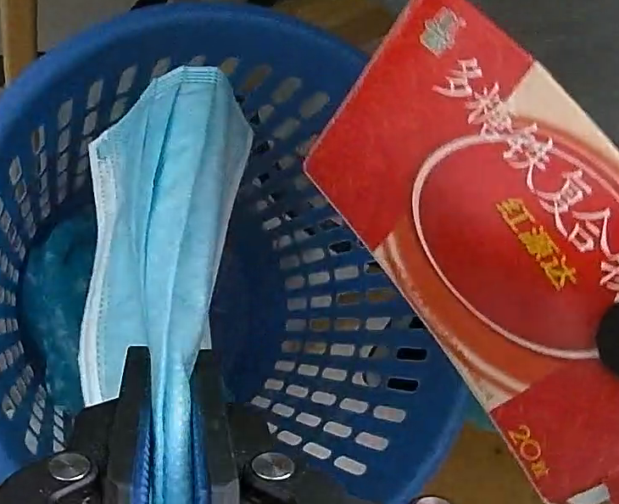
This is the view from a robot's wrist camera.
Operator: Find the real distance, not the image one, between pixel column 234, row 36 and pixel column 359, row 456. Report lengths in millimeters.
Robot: about 214 mm
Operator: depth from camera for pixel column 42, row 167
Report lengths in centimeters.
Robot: about 21.4 cm
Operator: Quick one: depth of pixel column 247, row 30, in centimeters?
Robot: about 20.9 cm
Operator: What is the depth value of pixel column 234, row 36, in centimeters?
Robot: about 21.2 cm
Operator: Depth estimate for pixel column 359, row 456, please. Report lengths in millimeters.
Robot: about 262 mm
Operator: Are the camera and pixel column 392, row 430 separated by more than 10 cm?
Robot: yes
